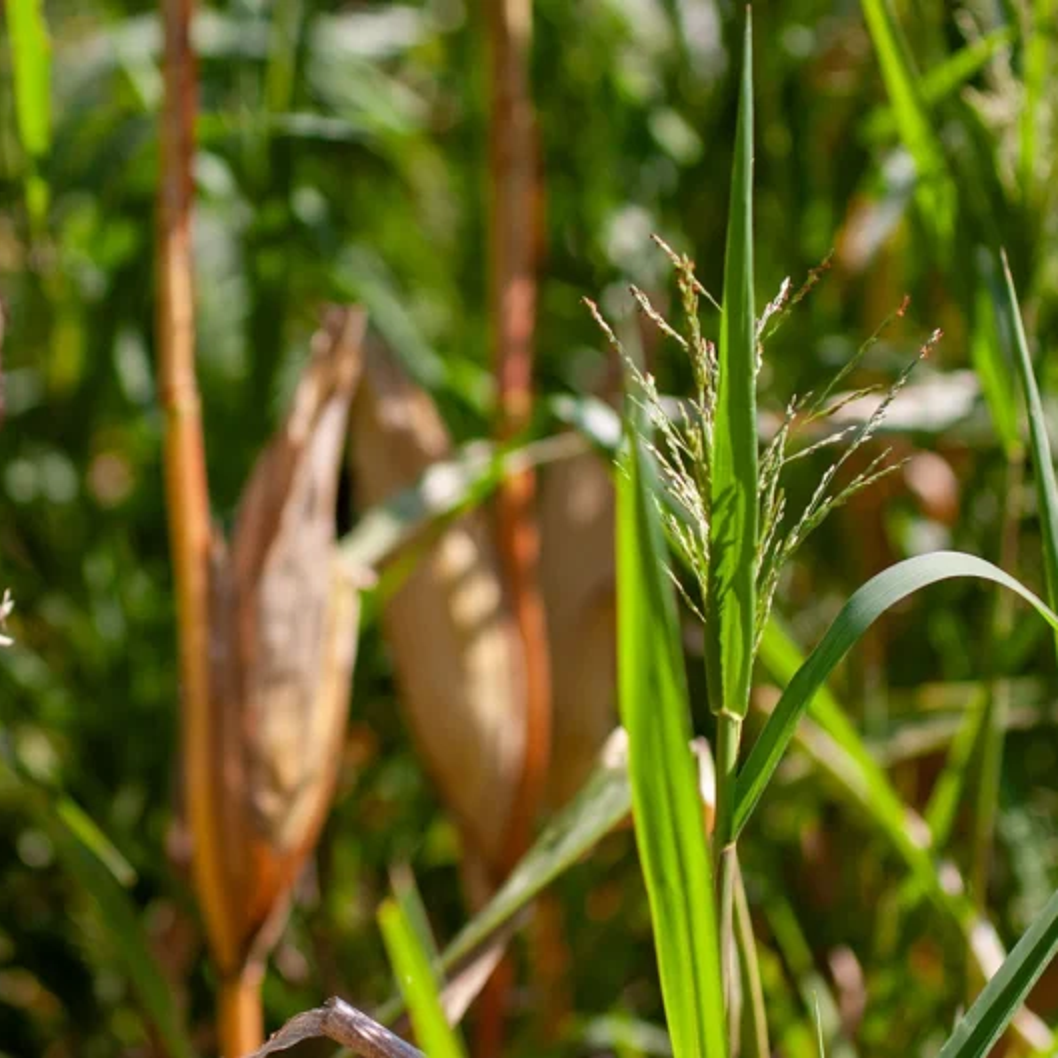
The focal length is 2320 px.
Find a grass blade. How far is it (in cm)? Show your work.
Location: (737, 459)
Opposite edges: (725, 807), (749, 21)
Size in pixels = √((749 - 725)² + (807 - 21)²) = 786 px
Real size ≈ 19.2 cm
Depth = focal length · real size / size in pixels = 2320 · 19.2 / 786 = 56.7 cm
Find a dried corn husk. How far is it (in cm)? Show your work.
Location: (281, 659)
Opposite edges: (239, 971), (335, 311)
Size in pixels = √((335 - 239)² + (971 - 311)²) = 667 px
Real size ≈ 26.7 cm
Depth = focal length · real size / size in pixels = 2320 · 26.7 / 667 = 92.9 cm
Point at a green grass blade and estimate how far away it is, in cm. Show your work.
Location: (667, 769)
Opposite edges: (631, 427), (697, 1057)
Size in pixels = √((697 - 631)² + (1057 - 427)²) = 633 px
Real size ≈ 15.8 cm
Depth = focal length · real size / size in pixels = 2320 · 15.8 / 633 = 57.9 cm
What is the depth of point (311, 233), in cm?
116.1
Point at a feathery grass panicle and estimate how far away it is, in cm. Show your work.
Location: (779, 453)
Opposite edges: (663, 241), (759, 645)
Size in pixels = √((759 - 663)² + (645 - 241)²) = 415 px
Real size ≈ 10.5 cm
Depth = focal length · real size / size in pixels = 2320 · 10.5 / 415 = 58.7 cm
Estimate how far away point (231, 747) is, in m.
0.921
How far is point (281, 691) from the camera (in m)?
0.925
